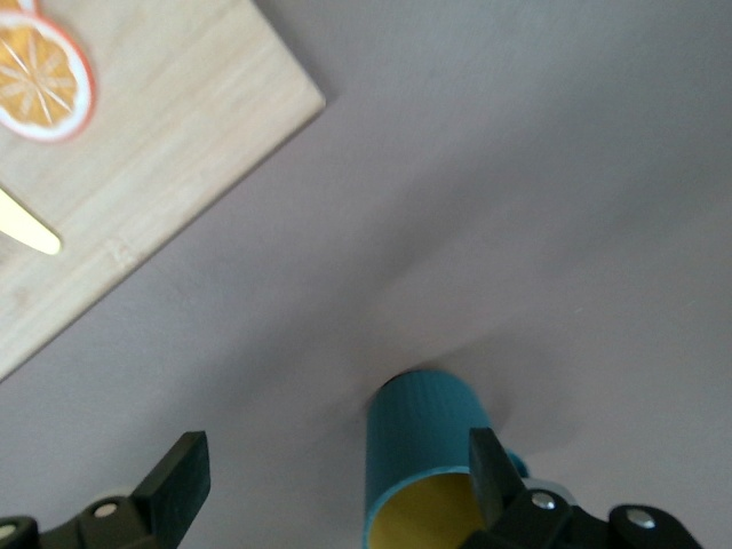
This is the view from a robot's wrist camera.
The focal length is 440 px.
- need distance the point at (657,344) to the cup at (422,452)
- 17.5 centimetres
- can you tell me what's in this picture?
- a teal cup with a yellow inside sits by the black gripper fingers on a grey surface, with a light wooden board holding orange slices and a yellowish blade-like piece in the top left corner.
- How far does the camera sit from the cup at (422,452)?
- 20.6 centimetres
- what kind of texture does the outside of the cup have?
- it has fine ridges running along its side.
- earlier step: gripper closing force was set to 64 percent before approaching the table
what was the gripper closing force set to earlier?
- 64 percent
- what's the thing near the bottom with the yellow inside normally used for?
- it's a cup, so it's normally used for holding drinks.
